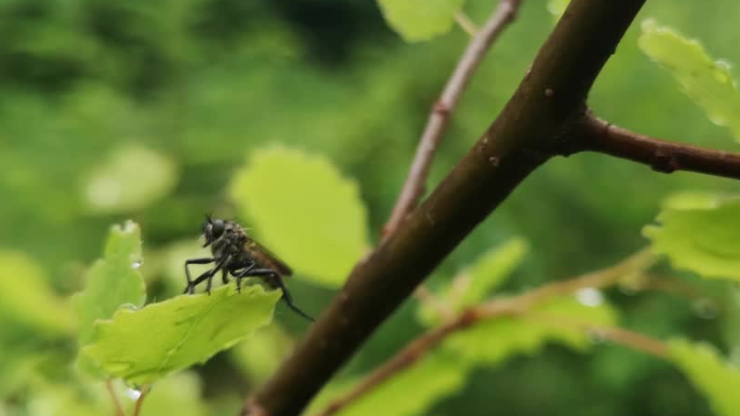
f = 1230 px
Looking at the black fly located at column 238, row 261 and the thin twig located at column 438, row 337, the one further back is the thin twig.
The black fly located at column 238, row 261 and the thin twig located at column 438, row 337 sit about 0.041 m from each other.
